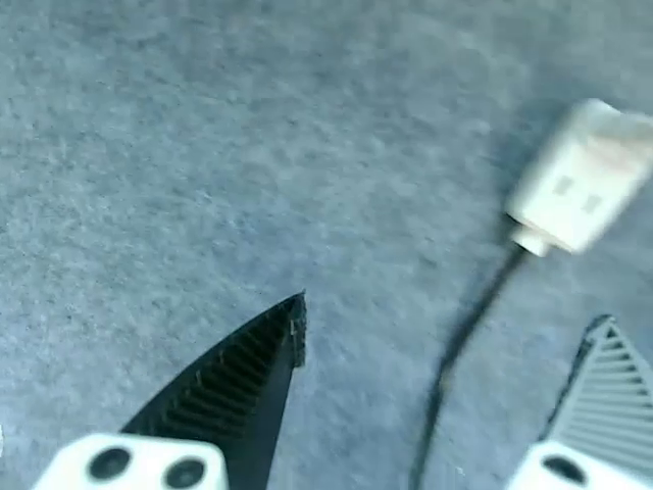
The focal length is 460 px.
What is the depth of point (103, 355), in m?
0.23
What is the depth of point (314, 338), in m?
0.21
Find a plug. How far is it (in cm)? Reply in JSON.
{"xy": [590, 168], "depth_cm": 16.2}
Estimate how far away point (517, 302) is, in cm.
19.6
